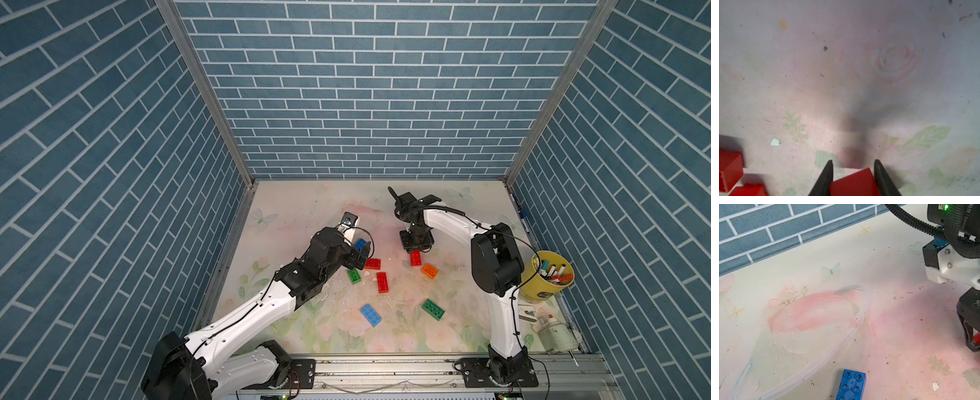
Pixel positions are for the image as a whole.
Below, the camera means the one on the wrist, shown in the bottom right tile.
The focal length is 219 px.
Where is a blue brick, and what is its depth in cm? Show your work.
Location: (850, 391)
Edge pixels: (838, 389), (862, 393)
Span in the image = sqrt((862 - 838)^2 + (393 - 389)^2) = 24 px
True span: about 3.3 cm
Distance = focal length * true span / span in the image = 219 * 3.3 / 24 = 30.1 cm
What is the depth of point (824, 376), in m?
0.325
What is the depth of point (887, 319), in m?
0.376
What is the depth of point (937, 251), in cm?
26.4
